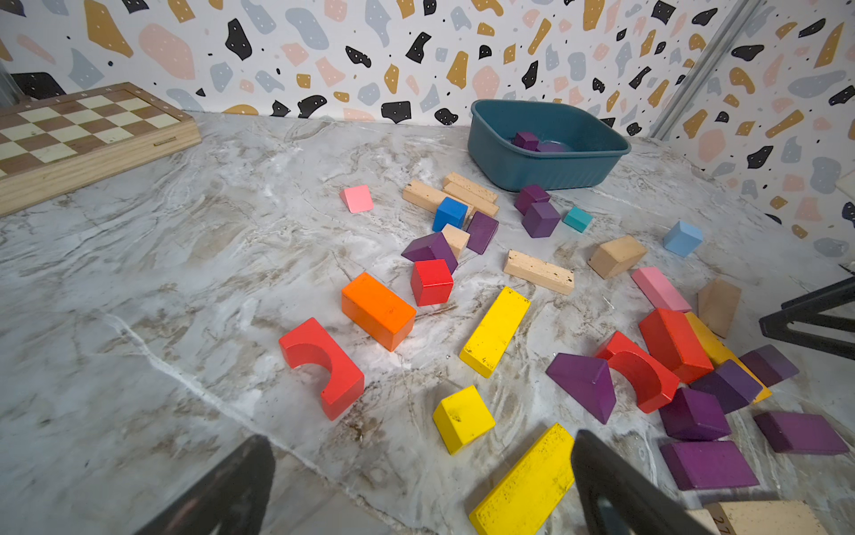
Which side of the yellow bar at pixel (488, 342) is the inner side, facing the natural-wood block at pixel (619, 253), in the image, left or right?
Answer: right
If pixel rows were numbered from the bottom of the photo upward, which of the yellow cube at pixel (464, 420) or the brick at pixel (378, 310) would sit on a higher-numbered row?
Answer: the brick
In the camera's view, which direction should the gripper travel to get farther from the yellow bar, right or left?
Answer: left
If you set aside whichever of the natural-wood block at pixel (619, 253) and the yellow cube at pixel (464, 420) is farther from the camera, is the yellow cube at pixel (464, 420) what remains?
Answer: yes
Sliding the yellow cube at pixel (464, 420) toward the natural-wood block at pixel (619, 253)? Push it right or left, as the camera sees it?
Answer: right
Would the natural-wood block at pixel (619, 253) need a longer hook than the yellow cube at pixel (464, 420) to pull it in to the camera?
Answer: yes
